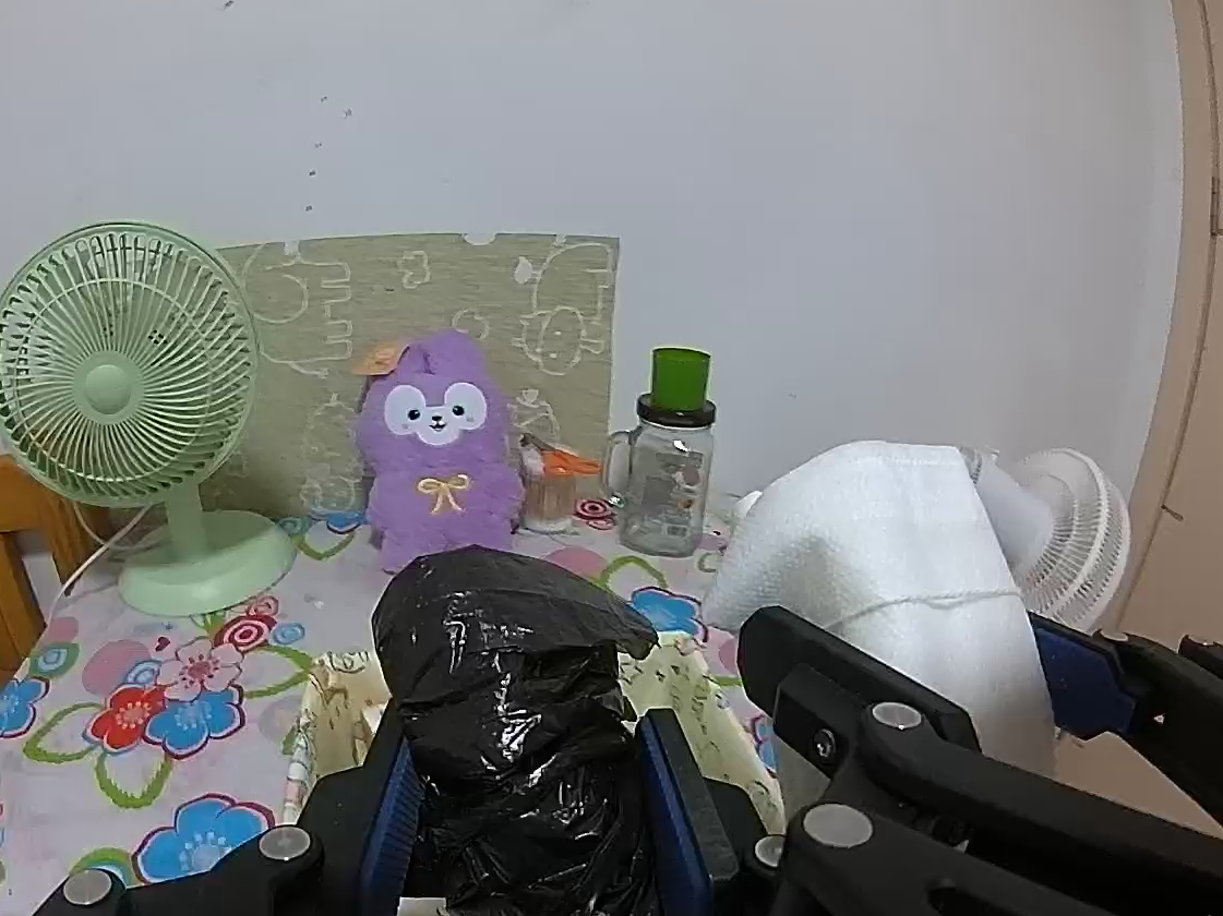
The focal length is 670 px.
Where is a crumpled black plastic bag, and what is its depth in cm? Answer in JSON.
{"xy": [520, 745], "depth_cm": 10.0}
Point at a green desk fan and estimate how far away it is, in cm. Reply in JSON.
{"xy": [128, 396], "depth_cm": 38.8}
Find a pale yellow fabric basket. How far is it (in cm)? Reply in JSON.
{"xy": [346, 712], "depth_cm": 32.8}
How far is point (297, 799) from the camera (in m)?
0.239
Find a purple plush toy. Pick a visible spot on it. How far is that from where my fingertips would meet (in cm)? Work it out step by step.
Where the fingertips would meet: at (525, 721), depth ≈ 13.1 cm
Purple plush toy: at (439, 450), depth ≈ 57.0 cm
Forward = object depth - fingertip depth = 57.0 - 13.1 = 43.9 cm
Right of the fingertips ≈ -7.5 cm
Down from the fingertips ≈ -11.7 cm
Distance = √(forward² + right² + down²) = √(43.9² + (-7.5)² + (-11.7)²) = 46.0 cm
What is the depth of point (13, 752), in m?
0.353
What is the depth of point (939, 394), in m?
0.761
